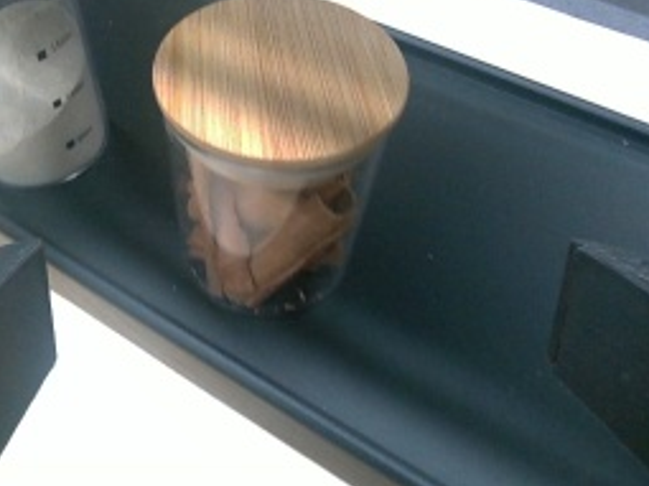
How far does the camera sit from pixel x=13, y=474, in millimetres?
about 164 millimetres
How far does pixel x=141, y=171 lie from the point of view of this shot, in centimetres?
about 21.9 centimetres
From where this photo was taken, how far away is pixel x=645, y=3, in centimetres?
about 154.2 centimetres
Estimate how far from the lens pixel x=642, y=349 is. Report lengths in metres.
about 0.081 metres
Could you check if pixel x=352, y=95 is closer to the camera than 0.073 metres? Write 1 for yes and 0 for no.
0
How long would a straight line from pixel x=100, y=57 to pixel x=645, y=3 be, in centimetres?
about 168.2 centimetres
